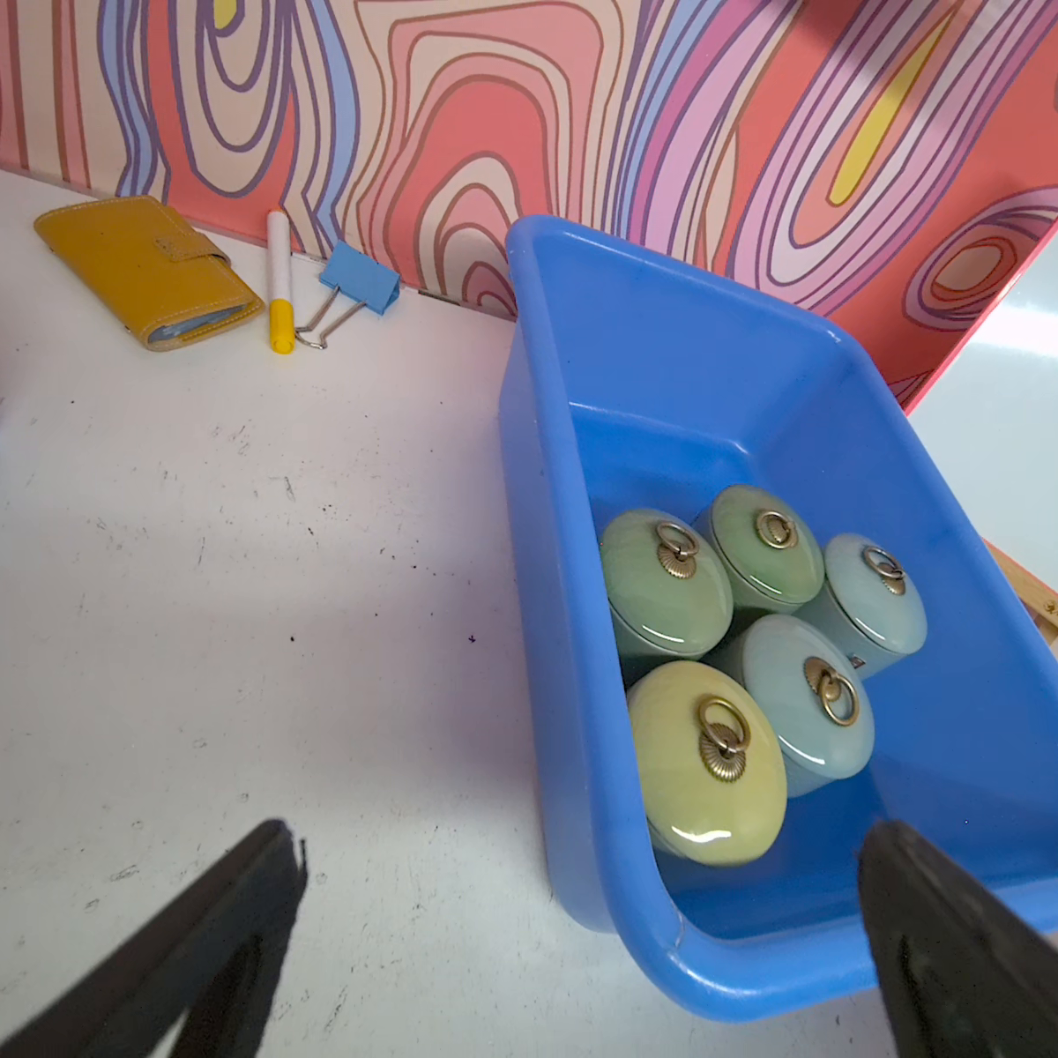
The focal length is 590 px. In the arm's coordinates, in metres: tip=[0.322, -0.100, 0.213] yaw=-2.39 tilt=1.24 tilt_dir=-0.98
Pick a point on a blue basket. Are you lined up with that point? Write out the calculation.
Blue basket: at (689, 368)
Spot straight below the gripper: (369, 992)
Error right in the image ≈ 0.156 m
Error up in the image ≈ 0.379 m
Image right, in the arm's axes = (cos(yaw), sin(yaw)) = (cos(-2.39), sin(-2.39)) = (-0.731, -0.683)
Image up, in the arm's axes = (-sin(yaw), cos(yaw)) = (0.683, -0.731)
Move = error right × image right + error up × image up = 0.156 × (-0.731, -0.683) + 0.379 × (0.683, -0.731) = (0.145, -0.384) m
New position = tip + move = (0.322, -0.100) + (0.145, -0.384) = (0.467, -0.484) m
Length of the move = √(0.145² + (-0.384)²) = 0.410 m
Lined up (within 0.02 m)? 0.410 ≥ 0.02, so no
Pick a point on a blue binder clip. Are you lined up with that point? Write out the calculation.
Blue binder clip: at (361, 279)
Spot straight below the gripper: (369, 992)
Error right in the image ≈ -0.101 m
Error up in the image ≈ 0.398 m
Image right, in the arm's axes = (cos(yaw), sin(yaw)) = (cos(-2.39), sin(-2.39)) = (-0.731, -0.683)
Image up, in the arm's axes = (-sin(yaw), cos(yaw)) = (0.683, -0.731)
Move = error right × image right + error up × image up = -0.101 × (-0.731, -0.683) + 0.398 × (0.683, -0.731) = (0.346, -0.222) m
New position = tip + move = (0.322, -0.100) + (0.346, -0.222) = (0.668, -0.322) m
Length of the move = √(0.346² + (-0.222)²) = 0.411 m
Lined up (within 0.02 m)? 0.411 ≥ 0.02, so no
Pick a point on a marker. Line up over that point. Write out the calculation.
Marker: at (276, 274)
Spot straight below the gripper: (369, 992)
Error right in the image ≈ -0.152 m
Error up in the image ≈ 0.371 m
Image right, in the arm's axes = (cos(yaw), sin(yaw)) = (cos(-2.39), sin(-2.39)) = (-0.731, -0.683)
Image up, in the arm's axes = (-sin(yaw), cos(yaw)) = (0.683, -0.731)
Move = error right × image right + error up × image up = -0.152 × (-0.731, -0.683) + 0.371 × (0.683, -0.731) = (0.365, -0.167) m
New position = tip + move = (0.322, -0.100) + (0.365, -0.167) = (0.687, -0.267) m
Length of the move = √(0.365² + (-0.167)²) = 0.401 m
Already lined up (within 0.02 m)? 0.401 ≥ 0.02, so no
